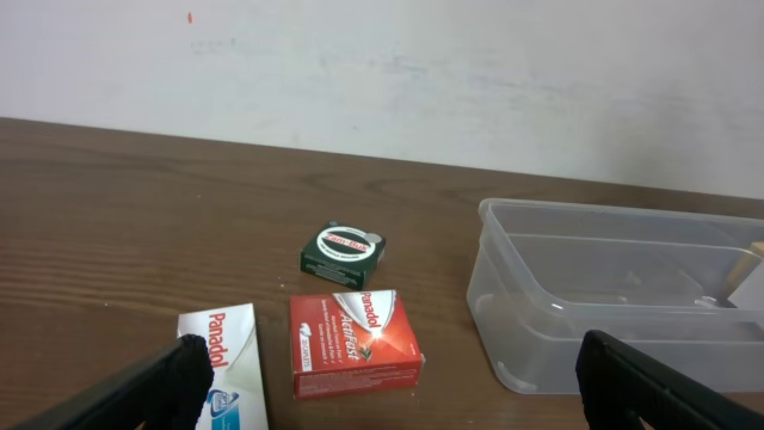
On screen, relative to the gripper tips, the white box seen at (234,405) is lower.
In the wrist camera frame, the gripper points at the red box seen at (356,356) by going down.
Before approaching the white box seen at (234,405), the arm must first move 3 in left and 5 in down.
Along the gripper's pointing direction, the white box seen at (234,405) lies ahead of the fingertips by 3 in.
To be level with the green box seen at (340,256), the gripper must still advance 9 in.
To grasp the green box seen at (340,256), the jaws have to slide left.
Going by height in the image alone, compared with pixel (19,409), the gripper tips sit higher.
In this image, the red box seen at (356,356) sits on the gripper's left.
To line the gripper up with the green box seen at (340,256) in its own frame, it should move 2 in left and 5 in down.
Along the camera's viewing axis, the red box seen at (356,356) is 10 in out.
